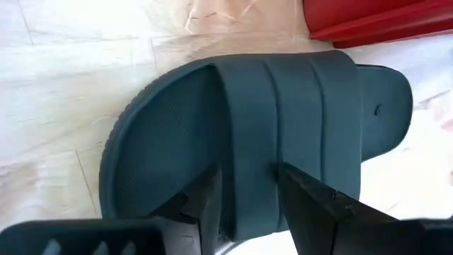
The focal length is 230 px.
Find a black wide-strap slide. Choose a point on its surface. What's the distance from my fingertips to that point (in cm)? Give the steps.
Where the fingertips would meet: at (249, 170), depth: about 11.0 cm
Black wide-strap slide: at (241, 112), depth: about 10.8 cm
Forward = object depth - fingertip depth = 10.8 - 11.0 = -0.2 cm
Right of the fingertips: about -0.4 cm
Down from the fingertips: about -2.7 cm
Total distance = sqrt(forward^2 + right^2 + down^2) = sqrt((-0.2)^2 + (-0.4)^2 + (-2.7)^2) = 2.7 cm
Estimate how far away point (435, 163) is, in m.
0.326
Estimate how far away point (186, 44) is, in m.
0.127
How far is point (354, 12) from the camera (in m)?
0.135
